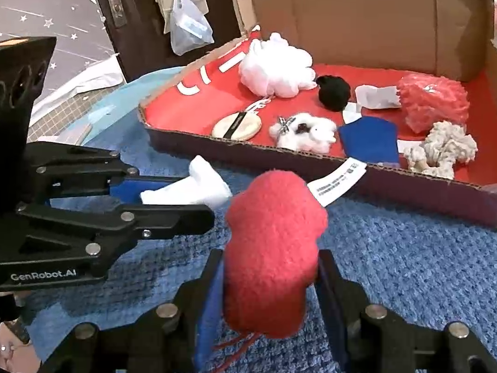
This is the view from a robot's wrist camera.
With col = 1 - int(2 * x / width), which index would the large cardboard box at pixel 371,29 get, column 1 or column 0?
Column 0
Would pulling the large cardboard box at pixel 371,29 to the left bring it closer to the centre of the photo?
Yes
